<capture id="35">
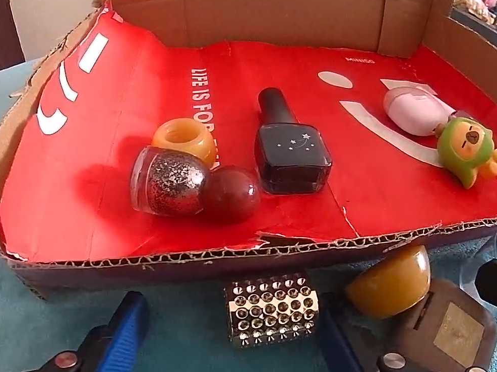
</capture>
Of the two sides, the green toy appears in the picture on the right.
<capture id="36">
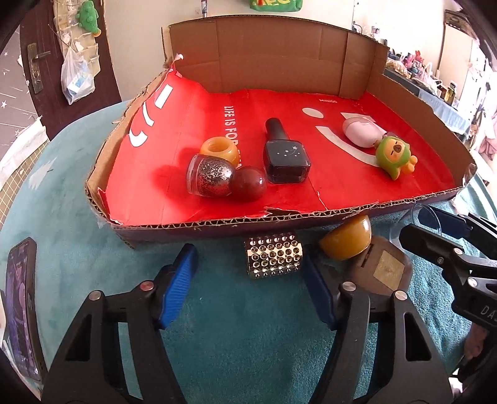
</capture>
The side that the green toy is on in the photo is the right.
